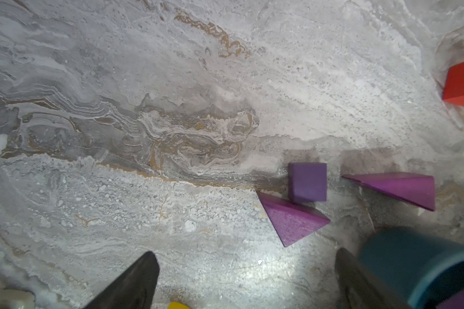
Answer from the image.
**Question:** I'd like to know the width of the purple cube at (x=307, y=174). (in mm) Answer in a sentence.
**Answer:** That'd be about 31 mm.

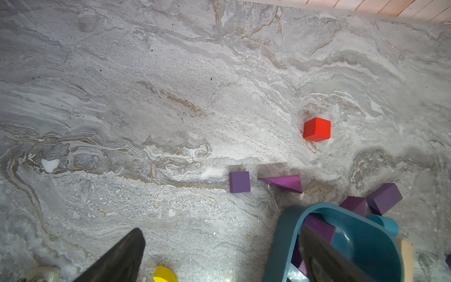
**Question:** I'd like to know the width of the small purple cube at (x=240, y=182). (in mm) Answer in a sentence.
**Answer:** That'd be about 30 mm.

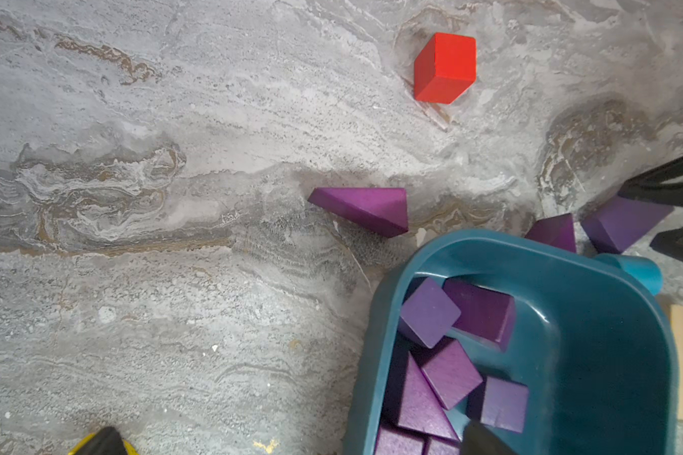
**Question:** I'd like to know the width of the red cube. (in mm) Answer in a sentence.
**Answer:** That'd be about 39 mm.

